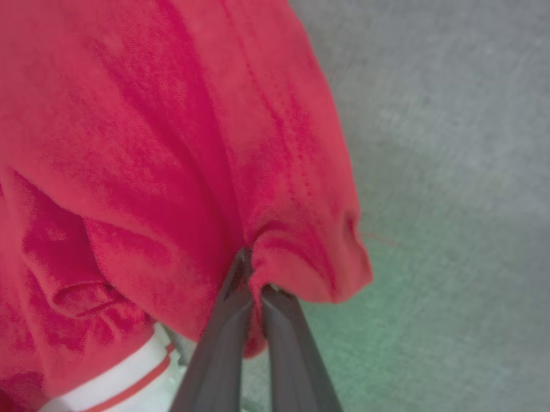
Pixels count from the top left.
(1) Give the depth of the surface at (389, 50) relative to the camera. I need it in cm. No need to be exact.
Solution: 11
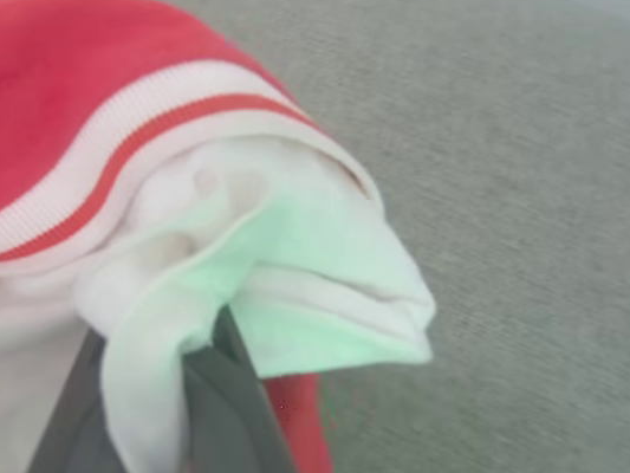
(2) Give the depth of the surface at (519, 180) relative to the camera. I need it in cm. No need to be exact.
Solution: 24
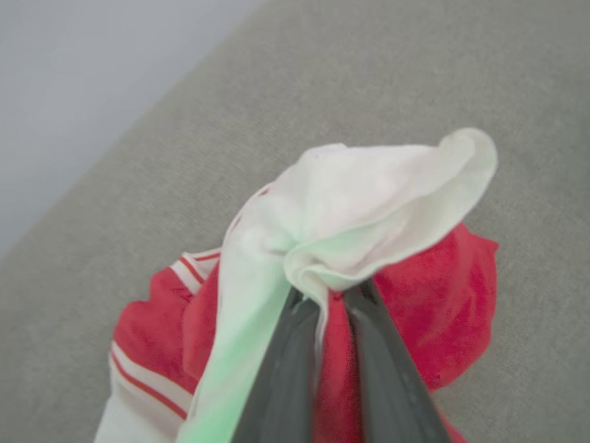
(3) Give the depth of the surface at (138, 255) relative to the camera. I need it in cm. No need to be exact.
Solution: 27
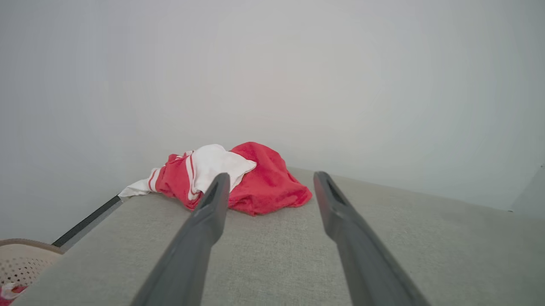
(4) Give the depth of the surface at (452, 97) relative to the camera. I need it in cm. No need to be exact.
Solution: 55
